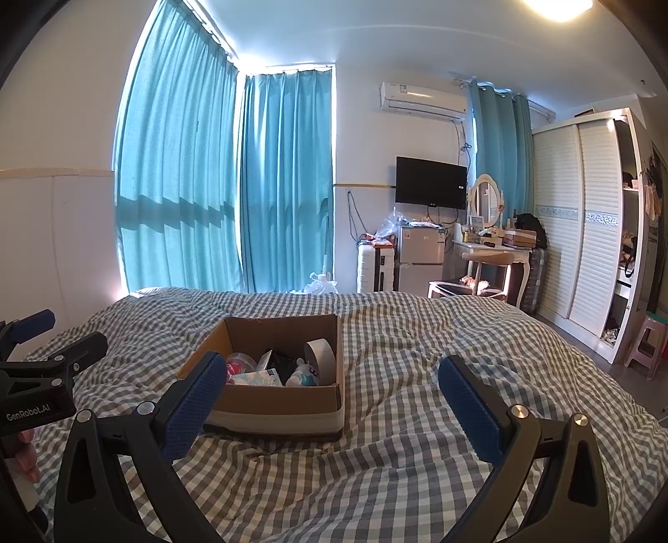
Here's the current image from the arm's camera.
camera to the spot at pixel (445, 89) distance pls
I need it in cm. About 195.3 centimeters.
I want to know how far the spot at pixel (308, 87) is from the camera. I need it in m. Approximately 2.054 meters.
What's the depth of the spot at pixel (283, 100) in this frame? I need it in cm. The depth is 208.4 centimeters.
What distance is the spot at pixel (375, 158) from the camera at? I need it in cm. I'd estimate 219.1 centimeters.
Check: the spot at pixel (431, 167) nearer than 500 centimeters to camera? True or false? true
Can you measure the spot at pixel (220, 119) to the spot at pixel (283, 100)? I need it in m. Estimated: 0.769 meters.
